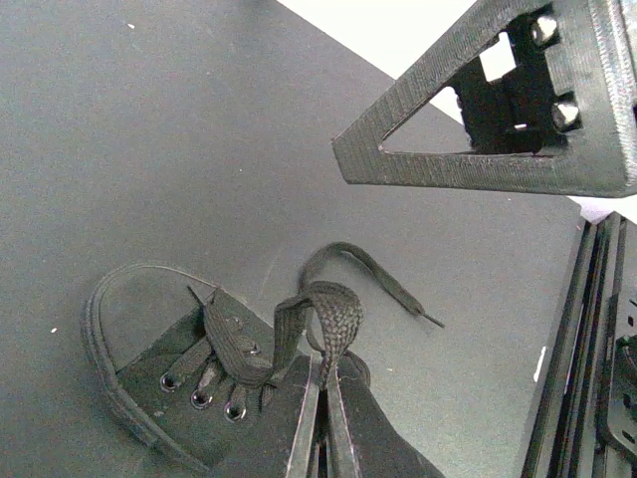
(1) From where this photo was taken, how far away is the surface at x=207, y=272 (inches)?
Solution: roughly 10.8 in
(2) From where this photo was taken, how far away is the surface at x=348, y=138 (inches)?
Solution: roughly 4.8 in
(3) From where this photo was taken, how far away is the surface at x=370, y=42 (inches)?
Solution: roughly 26.2 in
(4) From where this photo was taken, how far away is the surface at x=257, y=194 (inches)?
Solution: roughly 13.5 in
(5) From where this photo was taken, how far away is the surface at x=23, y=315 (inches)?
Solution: roughly 8.5 in
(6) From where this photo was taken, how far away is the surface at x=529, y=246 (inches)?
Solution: roughly 17.3 in
